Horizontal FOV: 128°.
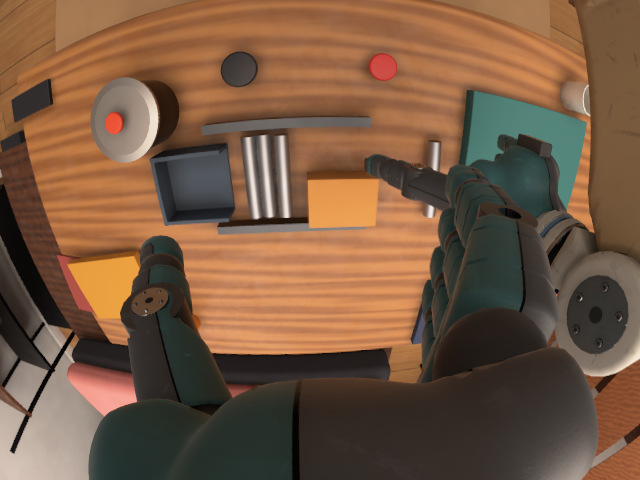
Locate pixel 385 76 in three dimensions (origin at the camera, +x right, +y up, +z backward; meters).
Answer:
(0.105, 0.263, -0.400)

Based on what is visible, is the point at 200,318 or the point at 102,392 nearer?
the point at 200,318

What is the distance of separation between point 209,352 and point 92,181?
0.604m

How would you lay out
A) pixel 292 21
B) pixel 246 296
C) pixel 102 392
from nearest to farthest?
pixel 292 21, pixel 246 296, pixel 102 392

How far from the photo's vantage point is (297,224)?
1.706ft

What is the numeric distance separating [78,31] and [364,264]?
1.706m

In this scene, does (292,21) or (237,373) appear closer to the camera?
(292,21)

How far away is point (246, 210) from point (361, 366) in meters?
0.960

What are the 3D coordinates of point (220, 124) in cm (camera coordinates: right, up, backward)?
(-16.2, 18.8, -41.9)

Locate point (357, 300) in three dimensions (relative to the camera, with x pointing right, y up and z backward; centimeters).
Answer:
(8.9, -14.4, -66.3)

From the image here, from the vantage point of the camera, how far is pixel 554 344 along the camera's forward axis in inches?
80.61

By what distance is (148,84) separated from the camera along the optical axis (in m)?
0.341

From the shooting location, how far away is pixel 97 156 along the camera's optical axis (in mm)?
444

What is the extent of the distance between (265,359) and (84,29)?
1882mm

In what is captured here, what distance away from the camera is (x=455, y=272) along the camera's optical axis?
119mm

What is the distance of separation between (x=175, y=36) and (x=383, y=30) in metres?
0.353

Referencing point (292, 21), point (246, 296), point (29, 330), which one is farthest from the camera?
point (29, 330)

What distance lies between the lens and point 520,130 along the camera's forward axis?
0.441 m

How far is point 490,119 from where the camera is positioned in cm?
43.2

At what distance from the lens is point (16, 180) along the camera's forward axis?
745 millimetres

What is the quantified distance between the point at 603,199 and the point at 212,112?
1.700 feet

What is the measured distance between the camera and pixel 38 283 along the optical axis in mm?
1435

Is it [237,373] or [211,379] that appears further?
[237,373]
